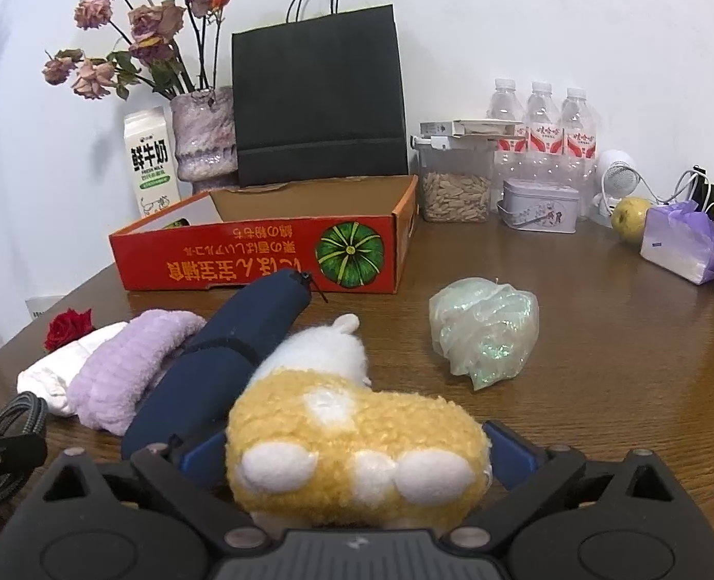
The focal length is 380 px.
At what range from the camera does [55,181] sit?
73.1 cm

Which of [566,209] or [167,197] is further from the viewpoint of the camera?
[167,197]

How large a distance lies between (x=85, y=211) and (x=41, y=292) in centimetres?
39.7

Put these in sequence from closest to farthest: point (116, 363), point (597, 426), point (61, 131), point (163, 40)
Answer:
point (597, 426) → point (116, 363) → point (163, 40) → point (61, 131)

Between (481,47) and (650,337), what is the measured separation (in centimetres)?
51.9

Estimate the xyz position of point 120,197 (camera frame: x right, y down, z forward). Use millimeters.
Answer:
(-531, -225, 729)

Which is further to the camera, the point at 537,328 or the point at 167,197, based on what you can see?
the point at 167,197

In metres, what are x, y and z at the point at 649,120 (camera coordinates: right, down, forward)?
(0.519, -0.328, 0.490)

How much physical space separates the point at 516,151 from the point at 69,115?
3.146 feet

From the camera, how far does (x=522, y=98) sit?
538 millimetres

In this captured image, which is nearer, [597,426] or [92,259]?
[597,426]

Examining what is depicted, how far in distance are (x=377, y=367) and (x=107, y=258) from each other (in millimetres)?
860

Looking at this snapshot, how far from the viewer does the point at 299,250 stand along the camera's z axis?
1.078ft

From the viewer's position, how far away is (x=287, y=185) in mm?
539

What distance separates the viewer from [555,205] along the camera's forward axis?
1.563ft

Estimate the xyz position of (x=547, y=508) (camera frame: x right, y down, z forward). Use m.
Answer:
(0.038, 0.043, 0.060)

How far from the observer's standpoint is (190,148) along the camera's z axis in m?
0.53

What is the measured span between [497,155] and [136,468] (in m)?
0.59

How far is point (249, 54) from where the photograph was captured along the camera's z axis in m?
0.48

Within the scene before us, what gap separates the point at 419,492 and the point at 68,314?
0.33m

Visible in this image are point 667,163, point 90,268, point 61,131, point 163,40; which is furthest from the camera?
point 90,268

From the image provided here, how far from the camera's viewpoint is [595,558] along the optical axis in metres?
0.04

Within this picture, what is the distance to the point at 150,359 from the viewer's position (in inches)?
7.87
